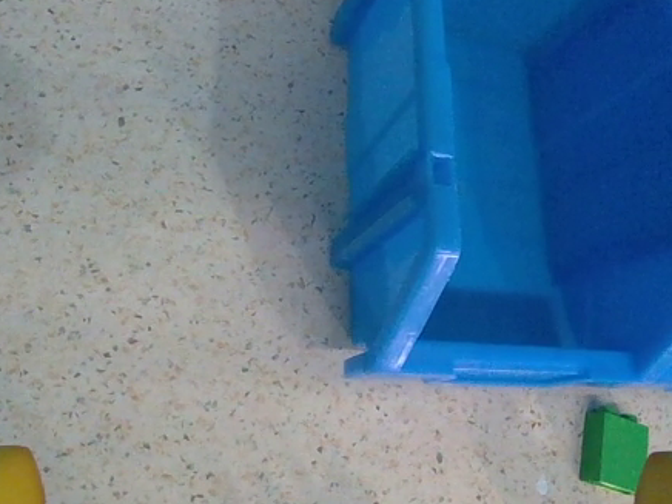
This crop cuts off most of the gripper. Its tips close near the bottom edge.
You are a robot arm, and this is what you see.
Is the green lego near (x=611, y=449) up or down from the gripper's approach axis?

Go down.

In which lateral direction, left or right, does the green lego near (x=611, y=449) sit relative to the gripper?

It's right for the green lego near (x=611, y=449).

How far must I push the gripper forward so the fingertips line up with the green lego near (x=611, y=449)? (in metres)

Approx. 0.178 metres.

